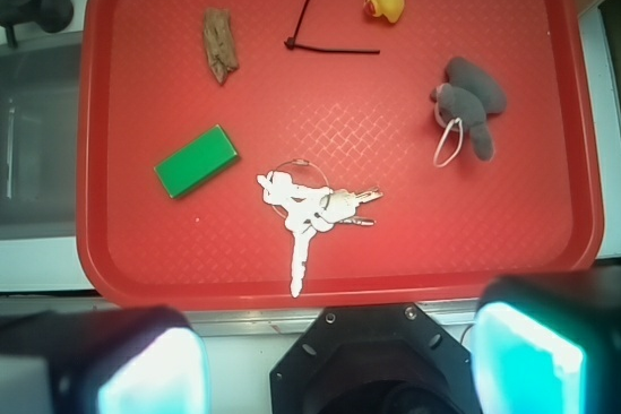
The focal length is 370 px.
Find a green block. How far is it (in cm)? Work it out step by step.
Position in the image: (196, 161)
Endpoints: (163, 184), (230, 140)
Size in the image = √((230 - 163)² + (184 - 140)²) = 80 px
True size ≈ 6.8 cm
Distance = focal length × true size / size in the image = 370 × 6.8 / 80 = 31.4 cm
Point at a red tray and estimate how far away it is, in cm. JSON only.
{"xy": [532, 205], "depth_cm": 31.8}
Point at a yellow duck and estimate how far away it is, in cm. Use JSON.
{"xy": [386, 0], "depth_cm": 31.7}
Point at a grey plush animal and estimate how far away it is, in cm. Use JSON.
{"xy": [467, 103], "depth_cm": 30.3}
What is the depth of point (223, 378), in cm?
31.8
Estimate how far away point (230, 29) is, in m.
0.327
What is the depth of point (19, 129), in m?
0.339
